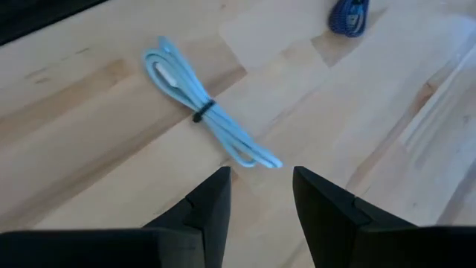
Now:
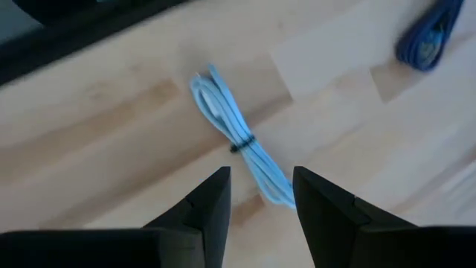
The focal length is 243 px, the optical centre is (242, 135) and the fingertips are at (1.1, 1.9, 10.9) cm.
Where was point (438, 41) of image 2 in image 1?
[361, 11]
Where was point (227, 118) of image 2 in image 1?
[185, 85]
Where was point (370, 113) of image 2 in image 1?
[319, 79]
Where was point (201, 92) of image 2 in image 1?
[155, 65]
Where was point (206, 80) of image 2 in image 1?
[159, 50]
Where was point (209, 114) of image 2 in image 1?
[165, 85]
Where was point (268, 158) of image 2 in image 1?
[232, 120]
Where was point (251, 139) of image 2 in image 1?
[211, 102]
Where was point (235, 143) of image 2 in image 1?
[196, 109]
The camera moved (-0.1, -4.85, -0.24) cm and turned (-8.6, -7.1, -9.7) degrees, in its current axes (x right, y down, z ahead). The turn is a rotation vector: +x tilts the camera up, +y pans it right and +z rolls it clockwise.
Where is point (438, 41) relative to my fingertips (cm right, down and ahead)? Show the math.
Same point in image 1: (361, 11)
Lens distortion: small
With the camera's turn undone = (361, 11) rotated by (8.6, 7.1, 9.7) degrees = (442, -23)
Disparity in y = -23 - 41 = -64 px
Pixels from centre = -23 - 135 = -158 px
Depth = (focal length * move down - pixels from centre * move ahead) / disparity = (243 * (-4.85) - (-158) * (-0.24)) / (-64) = (-1178.55 - 37.92) / (-64) = -1216.47 / (-64) = 19.0 cm
Right of the camera: about 15.5 cm
Down from the camera: about -7.5 cm
Offset = (right, down, depth) - fingertips = (15.5, -7.5, 19.0) - (1.1, 1.9, 10.9) = (14.4, -9.4, 8.1) cm
Between the fingers? no
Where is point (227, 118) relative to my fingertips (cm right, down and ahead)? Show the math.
Same point in image 1: (185, 85)
Lens distortion: small
With the camera's turn undone = (185, 85) rotated by (8.6, 7.1, 9.7) degrees = (227, 40)
Disparity in y = 40 - 118 = -78 px
Pixels from centre = 40 - 135 = -95 px
Depth = (focal length * move down - pixels from centre * move ahead) / disparity = (243 * (-4.85) - (-95) * (-0.24)) / (-78) = (-1178.55 - 22.8) / (-78) = -1201.35 / (-78) = 15.4 cm
Right of the camera = (x - centre x) * depth / focal length = (227 - 242) * 15.4 / 243 = -1.0 cm
Down from the camera = (y - centre y) * depth / focal length = (118 - 135) * 15.4 / 243 = -1.1 cm
Offset = (right, down, depth) - fingertips = (-1.0, -1.1, 15.4) - (1.1, 1.9, 10.9) = (-2.1, -3.0, 4.5) cm
Between the fingers? no
